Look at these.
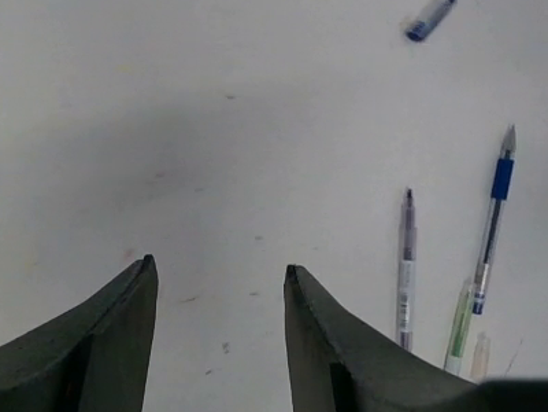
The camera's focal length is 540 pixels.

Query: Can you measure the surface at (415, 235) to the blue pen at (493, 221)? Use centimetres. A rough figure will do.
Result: Approximately 7 centimeters.
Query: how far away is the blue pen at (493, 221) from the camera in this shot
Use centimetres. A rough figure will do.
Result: Approximately 39 centimeters.
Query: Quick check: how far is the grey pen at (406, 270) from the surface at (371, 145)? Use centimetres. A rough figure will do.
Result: Approximately 9 centimeters.
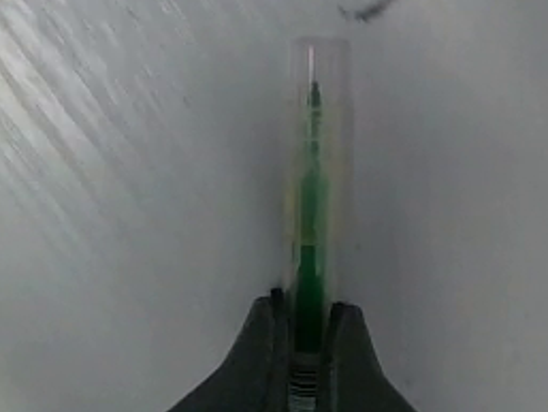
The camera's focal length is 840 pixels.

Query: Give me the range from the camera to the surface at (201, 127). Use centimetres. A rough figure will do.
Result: Approximately 14 centimeters.
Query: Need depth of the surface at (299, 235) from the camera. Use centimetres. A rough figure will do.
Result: Approximately 15 centimeters.
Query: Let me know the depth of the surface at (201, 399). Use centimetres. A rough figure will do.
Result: Approximately 10 centimeters.
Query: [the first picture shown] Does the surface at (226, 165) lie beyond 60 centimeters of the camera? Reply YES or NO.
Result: NO.
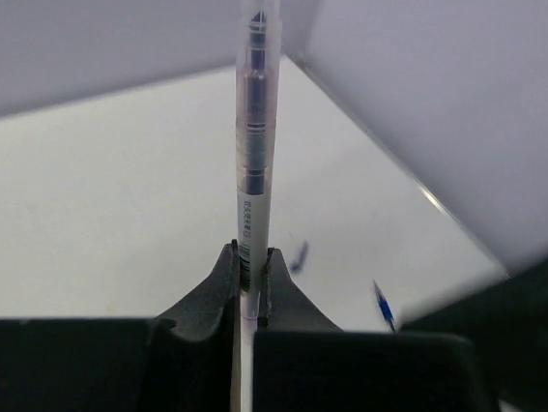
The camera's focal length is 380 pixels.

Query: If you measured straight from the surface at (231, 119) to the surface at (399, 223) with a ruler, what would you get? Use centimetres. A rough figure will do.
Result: Approximately 31 centimeters.
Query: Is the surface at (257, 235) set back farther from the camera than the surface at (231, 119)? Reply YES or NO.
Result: NO.
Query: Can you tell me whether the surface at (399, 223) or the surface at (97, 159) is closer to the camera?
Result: The surface at (97, 159).
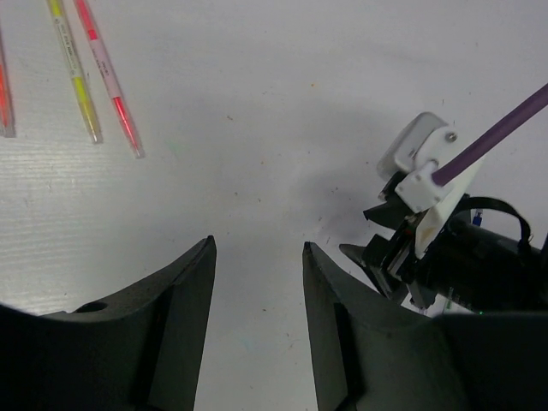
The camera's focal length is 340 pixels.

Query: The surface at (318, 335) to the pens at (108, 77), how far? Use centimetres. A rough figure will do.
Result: Approximately 28 centimeters.
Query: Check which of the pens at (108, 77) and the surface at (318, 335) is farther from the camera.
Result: The pens at (108, 77).
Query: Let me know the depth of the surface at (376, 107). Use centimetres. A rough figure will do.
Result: Approximately 41 centimeters.
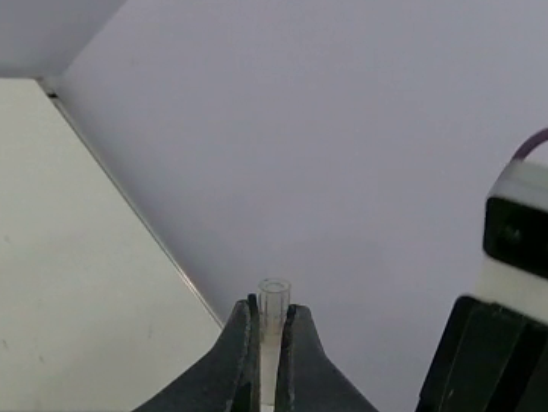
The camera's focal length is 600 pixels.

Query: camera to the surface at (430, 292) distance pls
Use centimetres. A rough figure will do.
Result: Approximately 75 centimeters.
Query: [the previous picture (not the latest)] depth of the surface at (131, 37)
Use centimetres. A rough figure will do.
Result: Approximately 29 centimeters.
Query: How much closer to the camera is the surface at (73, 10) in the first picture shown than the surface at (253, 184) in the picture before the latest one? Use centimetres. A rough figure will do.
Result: 11 centimeters.
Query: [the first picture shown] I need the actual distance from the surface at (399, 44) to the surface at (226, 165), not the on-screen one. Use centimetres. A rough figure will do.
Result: Approximately 14 centimeters.
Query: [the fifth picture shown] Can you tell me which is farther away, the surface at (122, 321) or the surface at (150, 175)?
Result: The surface at (150, 175).
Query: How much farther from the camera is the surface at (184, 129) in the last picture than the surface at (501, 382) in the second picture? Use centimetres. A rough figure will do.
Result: 67 centimeters.
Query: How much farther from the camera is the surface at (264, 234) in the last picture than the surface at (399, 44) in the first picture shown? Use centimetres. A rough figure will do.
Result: 48 centimeters.
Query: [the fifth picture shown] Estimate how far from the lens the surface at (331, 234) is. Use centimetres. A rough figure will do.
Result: Approximately 78 centimeters.
